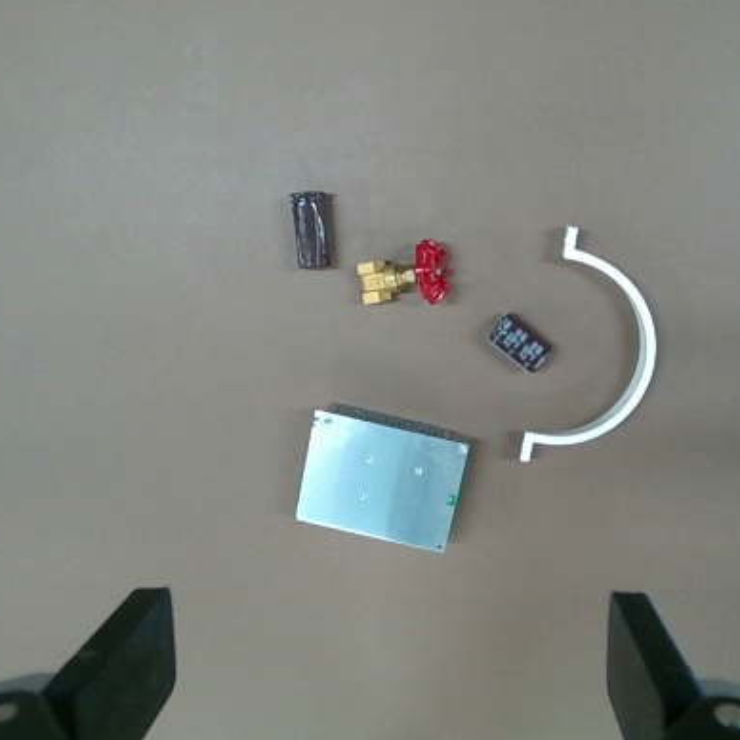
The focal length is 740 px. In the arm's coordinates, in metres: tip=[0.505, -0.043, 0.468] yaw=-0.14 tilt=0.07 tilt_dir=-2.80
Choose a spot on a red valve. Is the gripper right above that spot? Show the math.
Red valve: at (433, 269)
Spot straight below the gripper: (458, 359)
Offset right in the picture ≈ -0.017 m
Offset up in the picture ≈ 0.077 m
Picture right, in the arm's axes = (cos(yaw), sin(yaw)) = (cos(-0.14), sin(-0.14)) = (0.990, -0.140)
Picture up, in the arm's axes = (-sin(yaw), cos(yaw)) = (0.140, 0.990)
Move = offset right × picture right + offset up × picture up = -0.017 × (0.990, -0.140) + 0.077 × (0.140, 0.990) = (-0.006, 0.079) m
Goal = tip + move = (0.505, -0.043) + (-0.006, 0.079) = (0.499, 0.036) m
Distance to move = √((-0.006)² + 0.079²) = 0.079 m
Lined up (within 0.02 m)? 0.079 ≥ 0.02, so no
